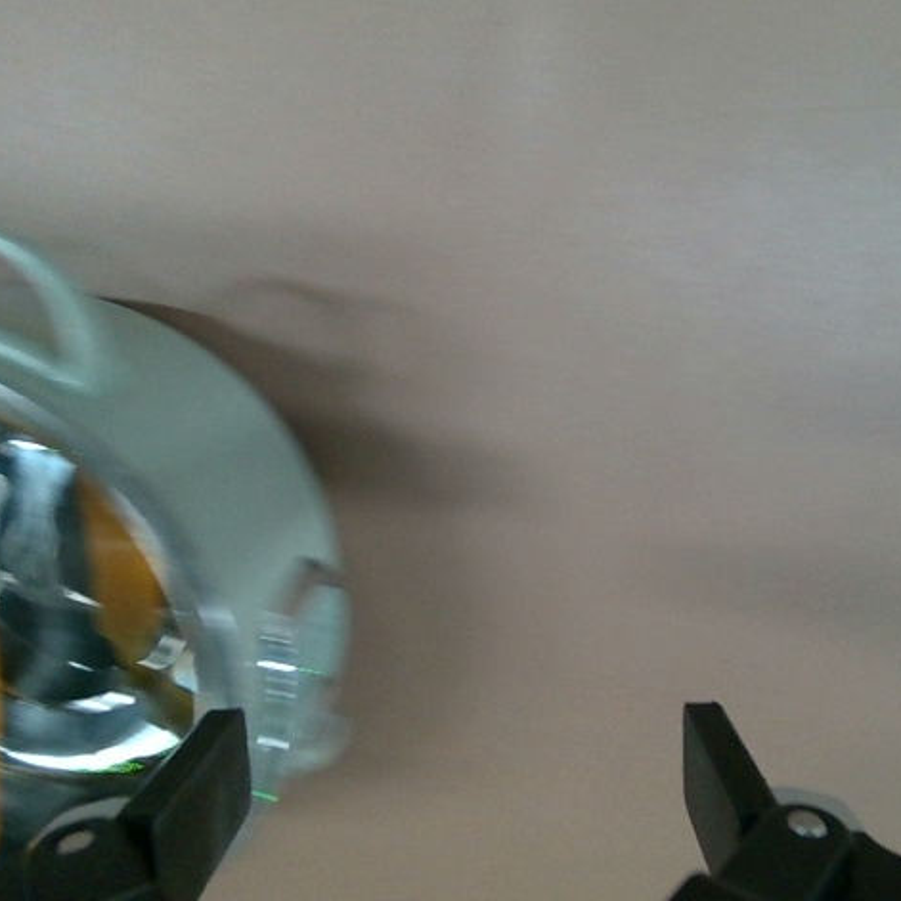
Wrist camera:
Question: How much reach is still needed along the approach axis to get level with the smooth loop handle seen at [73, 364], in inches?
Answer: 2.8in

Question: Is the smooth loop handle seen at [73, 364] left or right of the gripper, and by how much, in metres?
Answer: left by 0.124m

